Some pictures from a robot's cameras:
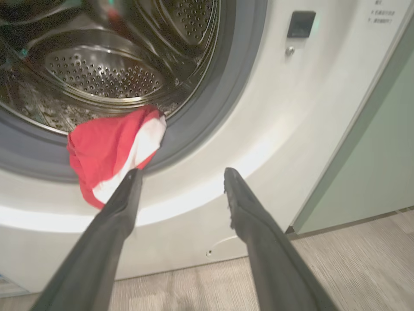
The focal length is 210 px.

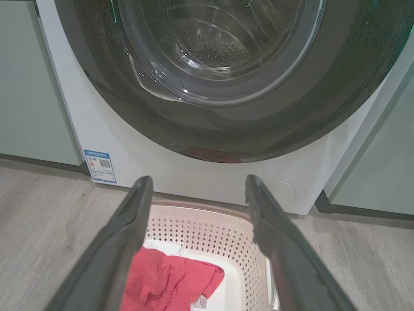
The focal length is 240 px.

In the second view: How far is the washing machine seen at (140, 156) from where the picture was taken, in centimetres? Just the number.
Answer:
56.9
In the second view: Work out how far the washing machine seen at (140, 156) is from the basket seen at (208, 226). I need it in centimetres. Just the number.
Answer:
22.8
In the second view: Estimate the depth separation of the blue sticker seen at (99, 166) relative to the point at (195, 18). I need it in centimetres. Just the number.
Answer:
22.5
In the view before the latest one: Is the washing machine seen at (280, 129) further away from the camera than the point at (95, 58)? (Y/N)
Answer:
N
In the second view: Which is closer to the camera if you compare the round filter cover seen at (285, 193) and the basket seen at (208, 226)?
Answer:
basket
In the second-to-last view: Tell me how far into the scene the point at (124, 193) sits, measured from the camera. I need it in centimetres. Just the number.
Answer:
8.6
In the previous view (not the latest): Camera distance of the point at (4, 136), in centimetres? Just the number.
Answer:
20.7
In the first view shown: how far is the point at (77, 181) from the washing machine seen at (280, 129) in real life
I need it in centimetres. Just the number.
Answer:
24.7
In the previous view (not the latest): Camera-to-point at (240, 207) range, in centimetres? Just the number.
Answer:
8.1
